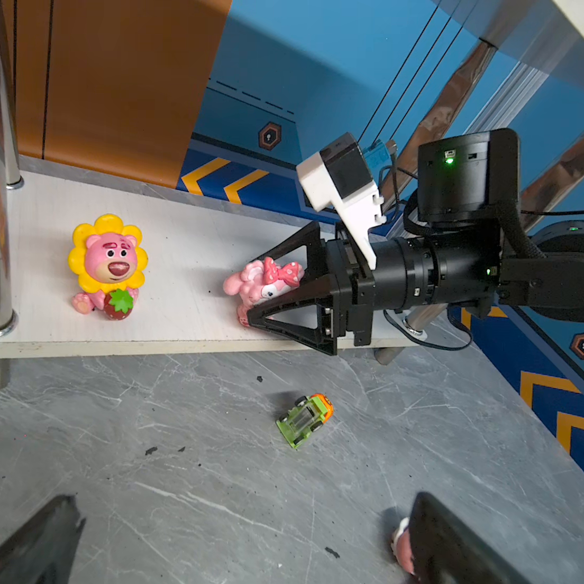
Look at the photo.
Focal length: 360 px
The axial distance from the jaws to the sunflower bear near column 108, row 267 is 0.174 meters.
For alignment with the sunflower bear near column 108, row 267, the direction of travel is left.
